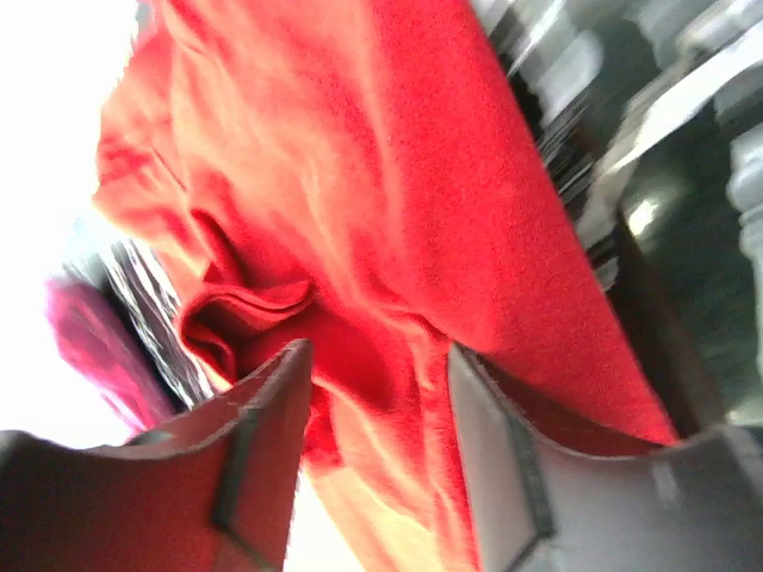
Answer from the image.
How far do I need to slide sideways to line up with the red cloth at (324, 161) in inches? Reply in plain English. -> The horizontal offset in the image from the tool tip to the red cloth at (324, 161) is 0.7 inches to the left.
Distance from the jaw tips to the red cloth at (324, 161) along the approach axis in inches? Reply in plain English. -> Along where the gripper points, the separation between its tips and the red cloth at (324, 161) is 1.6 inches.
